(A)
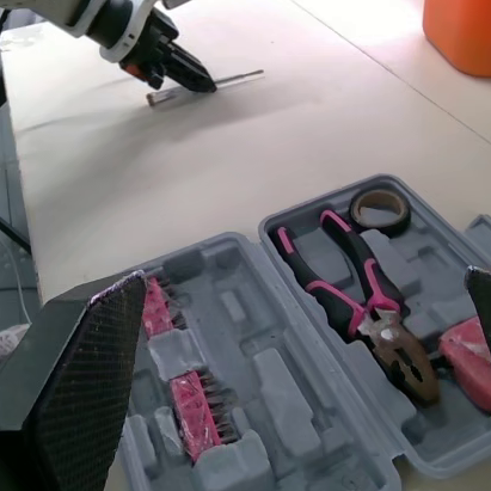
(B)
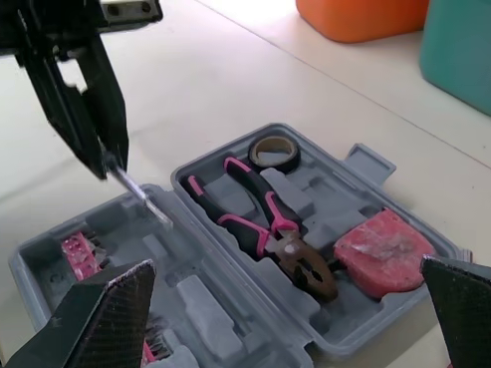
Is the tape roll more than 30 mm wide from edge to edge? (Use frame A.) yes
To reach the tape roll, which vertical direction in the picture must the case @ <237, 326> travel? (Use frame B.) up
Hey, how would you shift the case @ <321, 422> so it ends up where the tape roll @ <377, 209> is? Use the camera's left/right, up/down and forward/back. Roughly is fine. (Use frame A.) right 54 mm, up 121 mm and forward 102 mm
